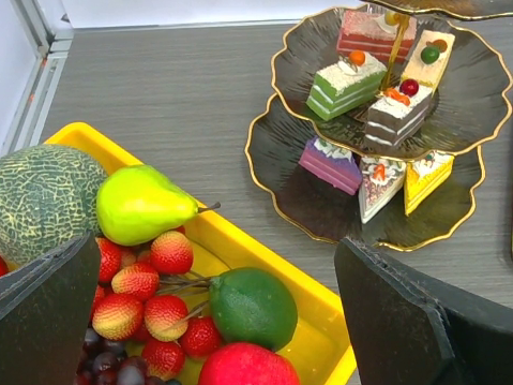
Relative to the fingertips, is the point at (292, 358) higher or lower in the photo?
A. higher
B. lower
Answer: B
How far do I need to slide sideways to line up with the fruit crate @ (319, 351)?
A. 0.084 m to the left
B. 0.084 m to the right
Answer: B
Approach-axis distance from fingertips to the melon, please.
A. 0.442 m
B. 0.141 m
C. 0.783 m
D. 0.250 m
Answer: B
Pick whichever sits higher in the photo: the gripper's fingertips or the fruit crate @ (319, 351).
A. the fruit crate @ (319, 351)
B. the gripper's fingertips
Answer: B
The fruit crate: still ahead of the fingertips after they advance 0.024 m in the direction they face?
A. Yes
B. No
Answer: A
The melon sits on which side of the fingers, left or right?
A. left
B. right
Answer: A
